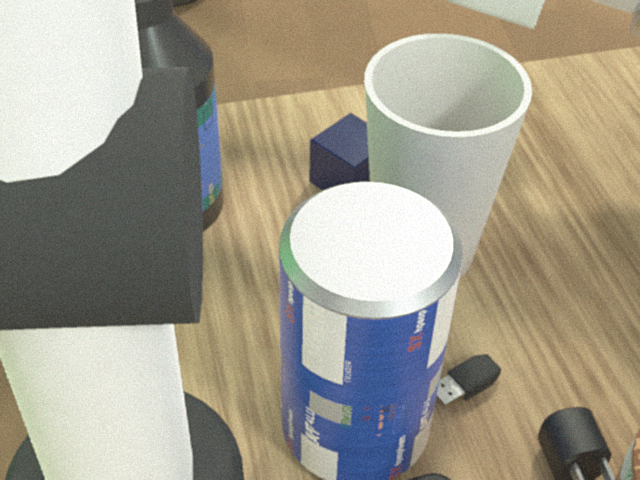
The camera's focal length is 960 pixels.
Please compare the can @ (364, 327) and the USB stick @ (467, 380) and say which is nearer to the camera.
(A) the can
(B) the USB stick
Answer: A
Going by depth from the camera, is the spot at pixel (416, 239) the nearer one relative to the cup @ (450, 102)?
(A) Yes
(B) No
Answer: A
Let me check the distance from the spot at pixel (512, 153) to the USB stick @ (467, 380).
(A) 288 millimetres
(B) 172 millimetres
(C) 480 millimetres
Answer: B
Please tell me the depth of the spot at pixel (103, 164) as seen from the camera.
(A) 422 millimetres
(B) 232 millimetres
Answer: B
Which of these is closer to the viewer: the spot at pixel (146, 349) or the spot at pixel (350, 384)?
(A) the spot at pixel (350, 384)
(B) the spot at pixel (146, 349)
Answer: B
